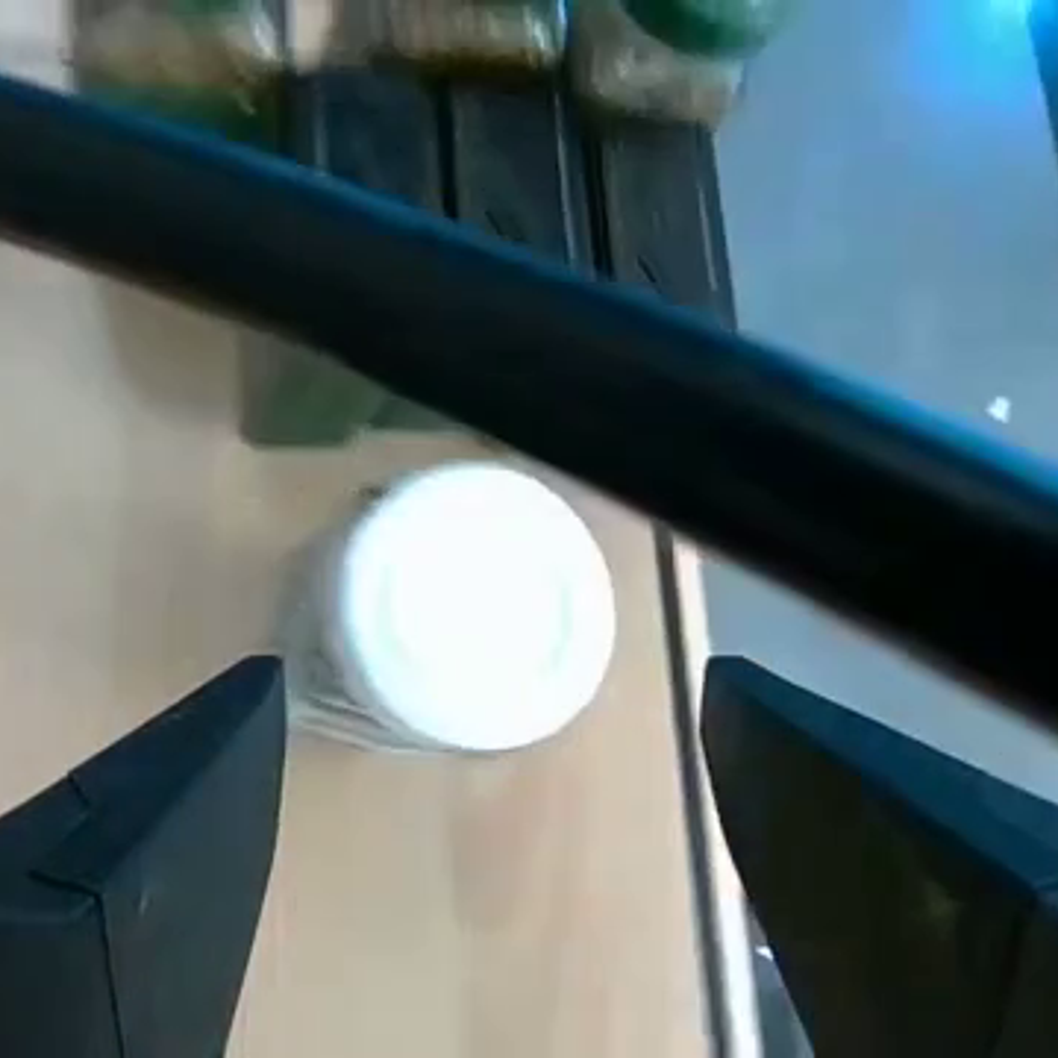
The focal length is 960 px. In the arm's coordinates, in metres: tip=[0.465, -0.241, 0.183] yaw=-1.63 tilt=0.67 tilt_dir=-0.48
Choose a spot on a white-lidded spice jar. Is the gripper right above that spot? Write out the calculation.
White-lidded spice jar: at (462, 612)
Where the gripper would land: (416, 712)
Error right in the image ~ 0.007 m
Error up in the image ~ 0.015 m
Image right, in the arm's axes = (cos(yaw), sin(yaw)) = (cos(-1.63), sin(-1.63)) = (-0.059, -0.998)
Image up, in the arm's axes = (-sin(yaw), cos(yaw)) = (0.998, -0.059)
Move = error right * image right + error up * image up = 0.007 * (-0.059, -0.998) + 0.015 * (0.998, -0.059) = (0.015, -0.008) m
Goal = tip + move = (0.465, -0.241) + (0.015, -0.008) = (0.480, -0.249) m
Distance to move = sqrt(0.015**2 + (-0.008)**2) = 0.017 m
Lined up (within 0.02 m)? 0.017 < 0.02, so yes
